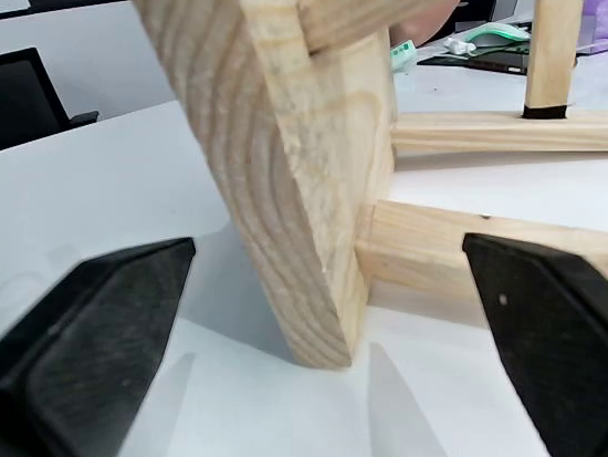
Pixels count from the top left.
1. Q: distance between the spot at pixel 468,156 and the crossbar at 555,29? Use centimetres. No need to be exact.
10
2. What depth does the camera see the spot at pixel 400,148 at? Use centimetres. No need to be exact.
27
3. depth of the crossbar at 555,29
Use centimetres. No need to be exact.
21
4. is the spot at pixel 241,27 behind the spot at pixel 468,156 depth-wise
Nope
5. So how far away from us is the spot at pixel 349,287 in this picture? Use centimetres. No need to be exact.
13
